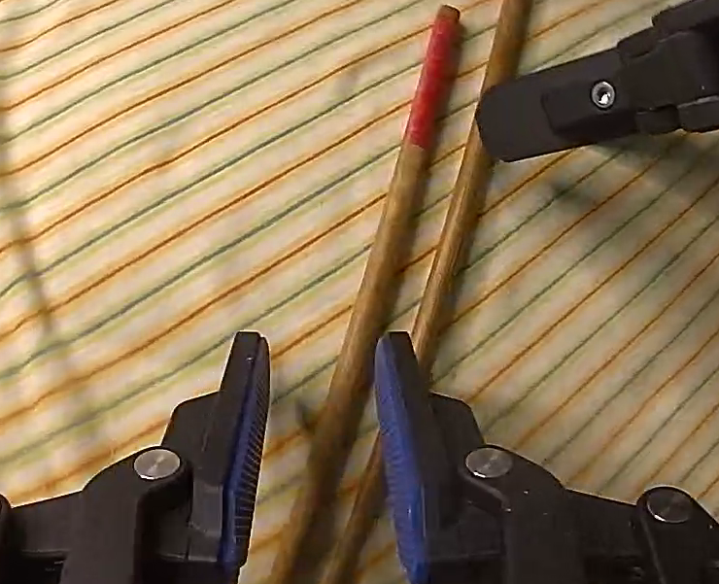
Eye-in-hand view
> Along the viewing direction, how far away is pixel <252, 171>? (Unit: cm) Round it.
In this image, the depth of pixel <252, 171> is roughly 15 centimeters.
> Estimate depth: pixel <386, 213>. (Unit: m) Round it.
In camera coordinates, pixel <386, 213> has a depth of 0.15 meters.
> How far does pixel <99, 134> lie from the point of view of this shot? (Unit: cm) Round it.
The camera sees pixel <99, 134> at a depth of 14 centimeters.
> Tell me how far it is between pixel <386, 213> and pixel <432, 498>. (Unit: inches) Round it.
Pixel <386, 213> and pixel <432, 498> sit about 3 inches from each other.
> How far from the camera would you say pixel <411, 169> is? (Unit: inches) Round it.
The distance from the camera to pixel <411, 169> is 6 inches.
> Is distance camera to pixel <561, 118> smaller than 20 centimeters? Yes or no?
yes
